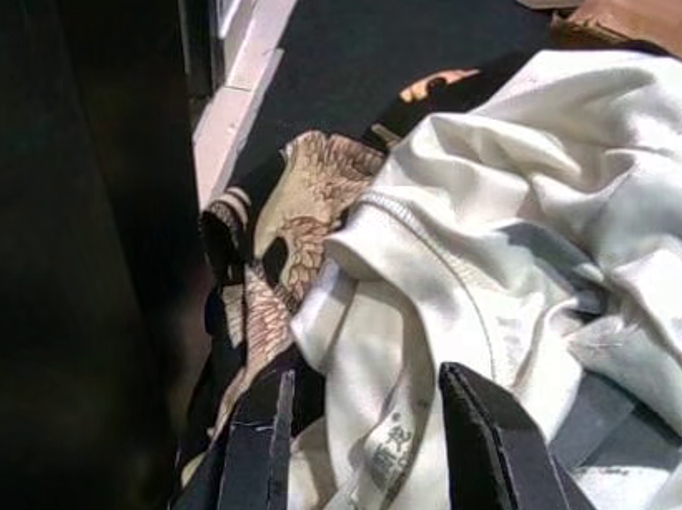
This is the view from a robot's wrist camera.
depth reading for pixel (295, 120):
1129 mm
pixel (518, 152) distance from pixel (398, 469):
112 mm
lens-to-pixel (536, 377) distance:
190 mm
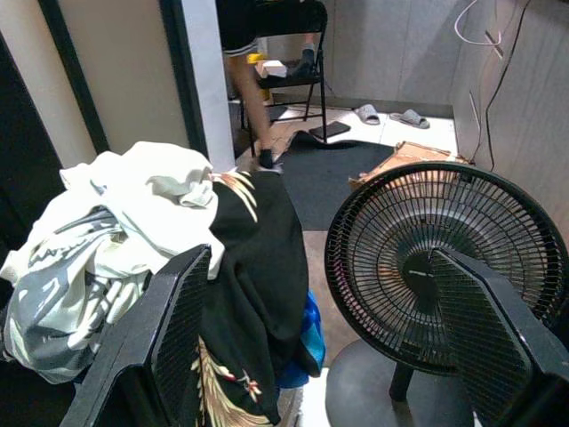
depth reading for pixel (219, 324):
330 mm
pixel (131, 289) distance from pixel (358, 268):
357 mm
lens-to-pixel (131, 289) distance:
341 mm
